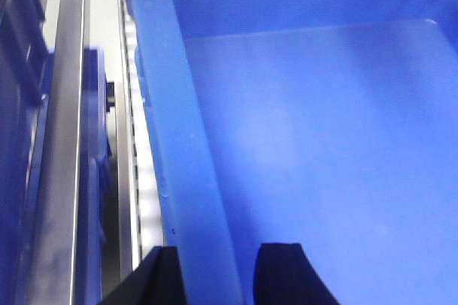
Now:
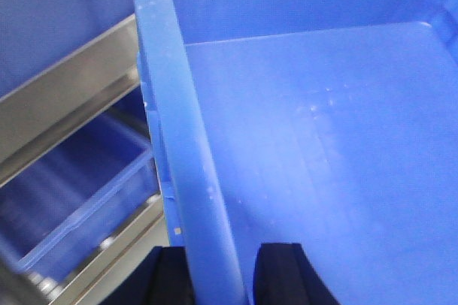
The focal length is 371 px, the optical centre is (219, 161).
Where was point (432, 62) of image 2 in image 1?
[436, 60]
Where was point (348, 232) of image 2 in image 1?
[350, 233]
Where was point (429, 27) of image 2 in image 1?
[435, 24]
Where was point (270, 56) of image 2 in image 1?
[270, 54]
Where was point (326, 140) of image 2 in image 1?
[327, 139]
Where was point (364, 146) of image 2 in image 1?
[366, 146]
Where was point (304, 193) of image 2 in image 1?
[304, 193]
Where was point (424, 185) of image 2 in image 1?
[427, 184]
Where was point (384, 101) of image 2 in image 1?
[387, 99]
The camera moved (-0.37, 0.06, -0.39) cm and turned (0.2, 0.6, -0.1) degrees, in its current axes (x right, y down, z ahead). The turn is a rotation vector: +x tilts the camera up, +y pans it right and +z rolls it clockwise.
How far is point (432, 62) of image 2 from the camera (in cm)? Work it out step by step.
Match in image 1: (436, 60)
Lens distortion: small
Without the rotation = (436, 60) rotated by (-0.2, -0.6, 0.1) degrees = (431, 62)
Shift in x = 431 - 432 = -1 px, too small to triangulate
Depth by eye: about 37.7 cm
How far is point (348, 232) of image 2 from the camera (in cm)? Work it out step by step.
Match in image 1: (350, 233)
Lens distortion: small
Without the rotation = (350, 233) rotated by (-0.2, -0.6, 0.1) degrees = (346, 234)
Shift in x = 346 - 348 = -2 px, too small to triangulate
Depth by eye: about 28.8 cm
